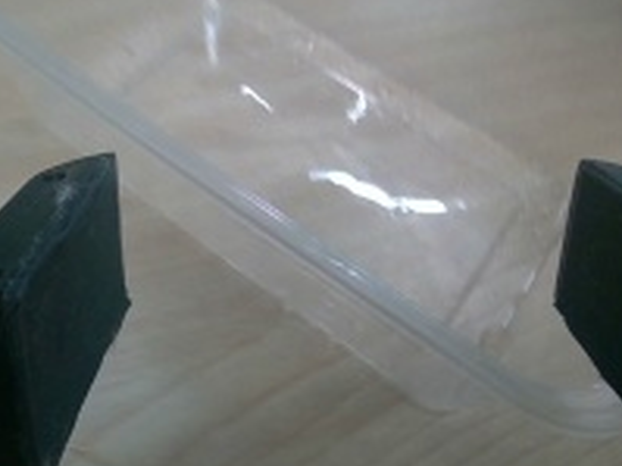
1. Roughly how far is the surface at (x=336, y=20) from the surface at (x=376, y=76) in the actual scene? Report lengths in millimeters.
Close to 27 millimeters.
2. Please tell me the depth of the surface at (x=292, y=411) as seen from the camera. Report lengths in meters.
Depth: 0.159 meters.
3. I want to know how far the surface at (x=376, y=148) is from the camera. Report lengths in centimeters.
The depth is 19.8 centimeters.
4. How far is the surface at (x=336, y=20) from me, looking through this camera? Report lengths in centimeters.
Maybe 22.2 centimeters.
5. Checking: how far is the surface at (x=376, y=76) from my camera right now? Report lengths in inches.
It's roughly 8.3 inches from the lens.
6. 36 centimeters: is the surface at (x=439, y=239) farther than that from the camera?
No.
